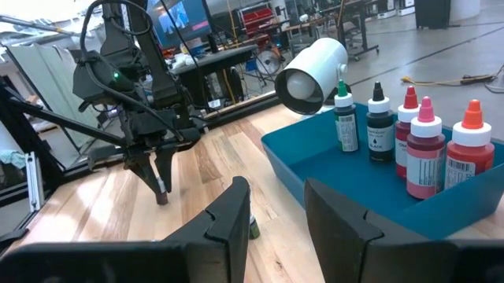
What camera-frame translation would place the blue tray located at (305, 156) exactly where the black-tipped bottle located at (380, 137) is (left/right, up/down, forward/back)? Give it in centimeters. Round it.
9 right, 3 up, 9 back
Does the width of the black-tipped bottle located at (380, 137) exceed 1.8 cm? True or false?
True.
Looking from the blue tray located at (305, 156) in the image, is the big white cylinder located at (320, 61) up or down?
up
